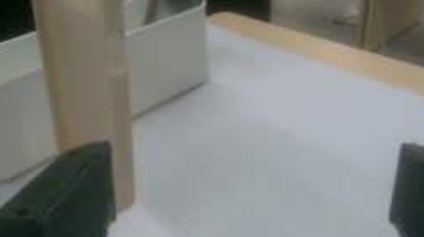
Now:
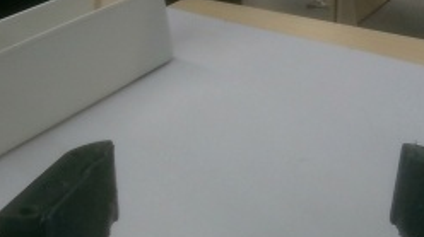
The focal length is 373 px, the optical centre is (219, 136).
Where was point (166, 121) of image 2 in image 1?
[199, 149]
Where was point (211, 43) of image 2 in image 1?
[246, 66]
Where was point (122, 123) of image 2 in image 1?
[153, 146]
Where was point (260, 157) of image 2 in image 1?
[298, 200]
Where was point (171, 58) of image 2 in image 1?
[206, 79]
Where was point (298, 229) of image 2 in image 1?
out of view
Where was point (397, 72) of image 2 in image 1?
out of view
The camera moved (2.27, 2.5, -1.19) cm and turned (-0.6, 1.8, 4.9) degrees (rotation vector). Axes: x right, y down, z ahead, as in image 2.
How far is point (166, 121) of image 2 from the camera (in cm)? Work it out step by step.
Same point in image 1: (199, 149)
Lens distortion: small
Without the rotation = (199, 149) rotated by (0.6, -1.8, -4.9) degrees = (188, 147)
Disparity in y = 147 − 121 = 26 px
Pixels from centre = 147 − 136 = 11 px
Depth = (focal length × move down − pixels from centre × move ahead) ÷ disparity = (373 × 2.5 − 11 × (-1.19)) ÷ 26 = (932.5 − (-13.09)) ÷ 26 = 945.59 ÷ 26 = 36.4 cm
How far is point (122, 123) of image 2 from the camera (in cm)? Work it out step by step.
Same point in image 1: (153, 146)
Lens distortion: small
Without the rotation = (153, 146) rotated by (0.6, -1.8, -4.9) degrees = (142, 148)
Disparity in y = 148 − 123 = 25 px
Pixels from centre = 148 − 136 = 12 px
Depth = (focal length × move down − pixels from centre × move ahead) ÷ disparity = (373 × 2.5 − 12 × (-1.19)) ÷ 25 = (932.5 − (-14.28)) ÷ 25 = 946.78 ÷ 25 = 37.9 cm
